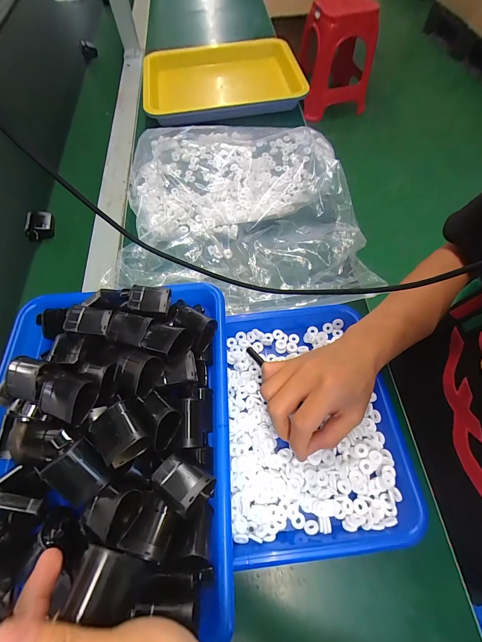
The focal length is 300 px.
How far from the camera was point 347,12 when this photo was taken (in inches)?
63.75

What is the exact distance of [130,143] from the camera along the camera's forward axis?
590 millimetres

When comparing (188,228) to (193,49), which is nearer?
(188,228)

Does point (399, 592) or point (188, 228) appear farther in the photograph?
point (188, 228)

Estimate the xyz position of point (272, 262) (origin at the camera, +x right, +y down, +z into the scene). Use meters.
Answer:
(0.046, -0.087, 0.441)

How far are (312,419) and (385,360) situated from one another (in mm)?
114

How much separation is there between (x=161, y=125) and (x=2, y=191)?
42.6 cm

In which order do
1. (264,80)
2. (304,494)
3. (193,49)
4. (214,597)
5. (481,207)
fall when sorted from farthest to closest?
1. (264,80)
2. (193,49)
3. (481,207)
4. (304,494)
5. (214,597)

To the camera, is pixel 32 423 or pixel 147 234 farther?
pixel 147 234

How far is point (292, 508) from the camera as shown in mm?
290

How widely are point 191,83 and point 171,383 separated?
2.740 feet

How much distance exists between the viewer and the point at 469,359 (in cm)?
30.4

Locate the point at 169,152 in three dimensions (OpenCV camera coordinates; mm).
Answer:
(-134, -315, 552)

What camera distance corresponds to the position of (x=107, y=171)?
1.819ft

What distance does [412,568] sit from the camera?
27.5cm

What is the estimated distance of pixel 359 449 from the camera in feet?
0.993

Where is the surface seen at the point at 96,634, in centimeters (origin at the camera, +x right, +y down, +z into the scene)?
(-7.0, 15.1, 14.3)

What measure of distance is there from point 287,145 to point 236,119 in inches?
5.49

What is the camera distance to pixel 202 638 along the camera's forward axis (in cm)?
21.5

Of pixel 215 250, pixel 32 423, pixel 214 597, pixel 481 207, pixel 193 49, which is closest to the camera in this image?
pixel 214 597

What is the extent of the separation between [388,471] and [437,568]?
8.8cm

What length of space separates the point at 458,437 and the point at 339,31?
219.7 centimetres

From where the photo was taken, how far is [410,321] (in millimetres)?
324
